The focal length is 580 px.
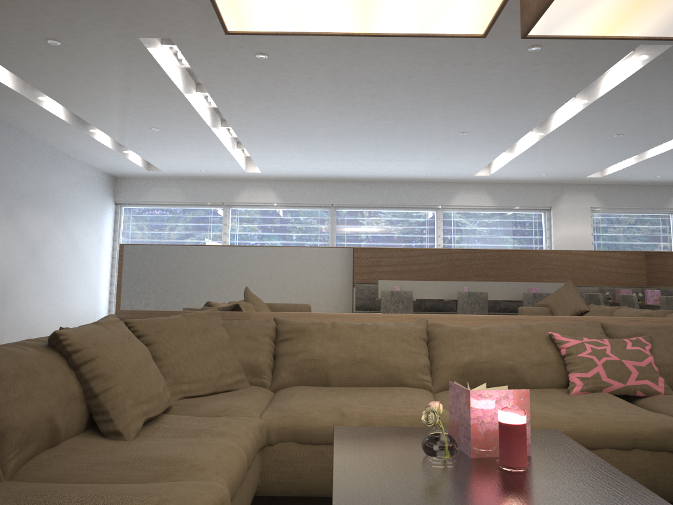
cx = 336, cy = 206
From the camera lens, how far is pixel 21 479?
1.31 m

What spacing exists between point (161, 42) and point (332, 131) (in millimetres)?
2335

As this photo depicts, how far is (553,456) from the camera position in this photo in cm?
143

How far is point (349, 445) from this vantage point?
1.50 metres

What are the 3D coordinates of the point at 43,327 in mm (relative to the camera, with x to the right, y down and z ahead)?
(-3633, 1501, 7209)

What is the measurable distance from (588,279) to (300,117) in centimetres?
367

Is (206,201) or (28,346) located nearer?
(28,346)

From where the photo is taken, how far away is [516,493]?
3.84 feet

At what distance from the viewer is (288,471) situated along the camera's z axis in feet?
6.28

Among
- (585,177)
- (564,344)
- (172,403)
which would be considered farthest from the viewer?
(585,177)

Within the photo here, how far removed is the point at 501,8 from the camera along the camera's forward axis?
7.42 ft

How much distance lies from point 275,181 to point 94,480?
8231 mm

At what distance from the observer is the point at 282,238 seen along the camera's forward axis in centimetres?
951

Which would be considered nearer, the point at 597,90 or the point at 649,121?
the point at 597,90

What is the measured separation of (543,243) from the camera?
950cm

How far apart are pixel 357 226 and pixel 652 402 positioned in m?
7.34

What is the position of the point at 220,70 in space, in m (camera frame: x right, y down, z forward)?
(-0.93, -1.09, 4.64)

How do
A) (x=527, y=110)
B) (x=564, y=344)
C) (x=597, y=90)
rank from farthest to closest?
(x=527, y=110) → (x=597, y=90) → (x=564, y=344)

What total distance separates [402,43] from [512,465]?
3246 millimetres

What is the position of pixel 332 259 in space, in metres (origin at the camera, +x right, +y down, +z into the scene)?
(-0.02, 0.26, 2.86)

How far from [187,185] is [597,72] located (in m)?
6.66

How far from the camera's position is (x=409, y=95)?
5.18 metres
